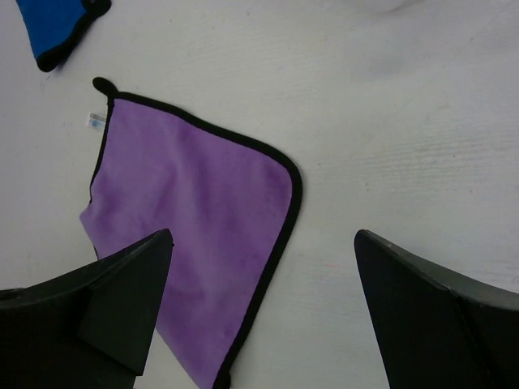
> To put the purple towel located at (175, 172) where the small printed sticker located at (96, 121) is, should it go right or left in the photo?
left
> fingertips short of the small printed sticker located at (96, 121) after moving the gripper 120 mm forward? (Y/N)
Y
